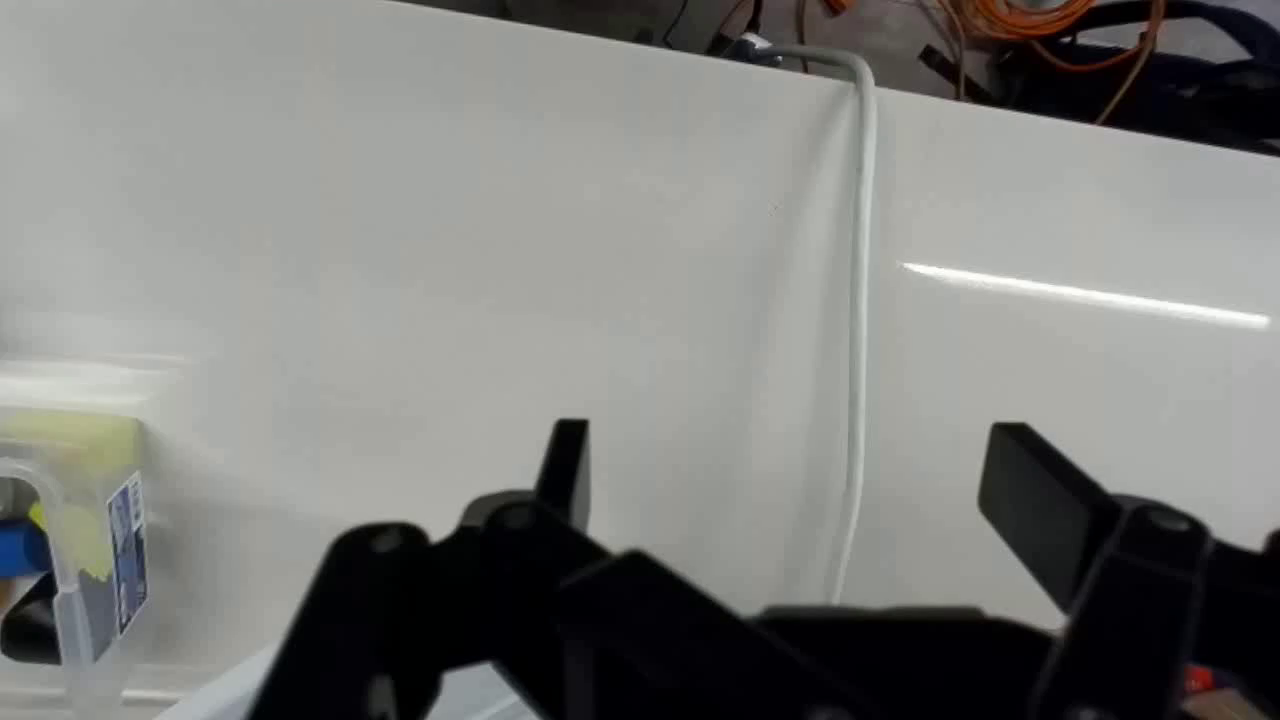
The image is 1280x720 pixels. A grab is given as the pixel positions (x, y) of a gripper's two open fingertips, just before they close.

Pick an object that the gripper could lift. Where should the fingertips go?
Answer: [[802, 552], [872, 554]]

